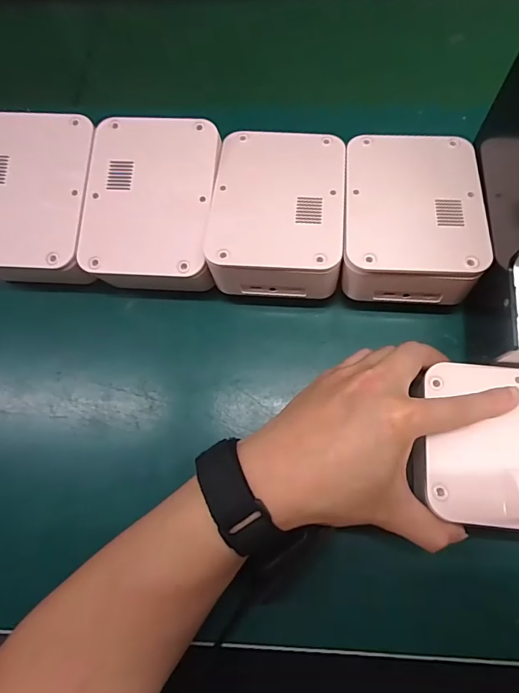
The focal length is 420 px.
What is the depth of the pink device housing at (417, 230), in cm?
31.9
